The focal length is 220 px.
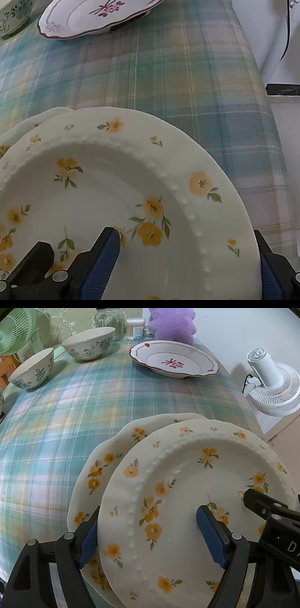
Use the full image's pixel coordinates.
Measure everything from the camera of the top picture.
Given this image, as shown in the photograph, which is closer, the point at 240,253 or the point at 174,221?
the point at 240,253

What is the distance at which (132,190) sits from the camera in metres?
0.123

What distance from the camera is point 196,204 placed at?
94mm

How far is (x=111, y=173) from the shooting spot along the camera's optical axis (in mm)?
128

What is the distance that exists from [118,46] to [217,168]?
0.595ft

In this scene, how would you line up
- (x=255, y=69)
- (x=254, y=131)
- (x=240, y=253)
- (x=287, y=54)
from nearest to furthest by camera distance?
(x=240, y=253) < (x=254, y=131) < (x=255, y=69) < (x=287, y=54)

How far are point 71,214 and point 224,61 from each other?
0.180 metres

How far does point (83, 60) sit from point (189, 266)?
21.9 centimetres

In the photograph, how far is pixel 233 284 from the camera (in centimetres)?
7.5

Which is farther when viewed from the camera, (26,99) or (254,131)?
(26,99)

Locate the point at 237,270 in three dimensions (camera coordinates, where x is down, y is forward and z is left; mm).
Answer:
(50, 77, -35)

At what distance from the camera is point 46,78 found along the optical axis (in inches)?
8.84

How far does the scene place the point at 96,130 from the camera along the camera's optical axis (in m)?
0.127

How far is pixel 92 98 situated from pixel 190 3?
17.1 cm

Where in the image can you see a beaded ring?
(97, 181)

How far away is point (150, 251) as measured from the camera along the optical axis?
11.3 centimetres

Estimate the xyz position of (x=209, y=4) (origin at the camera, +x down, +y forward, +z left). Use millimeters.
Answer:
(-183, 225, -64)

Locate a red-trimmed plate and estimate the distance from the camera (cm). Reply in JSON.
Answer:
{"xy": [107, 1], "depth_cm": 25.5}

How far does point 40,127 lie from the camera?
144 mm
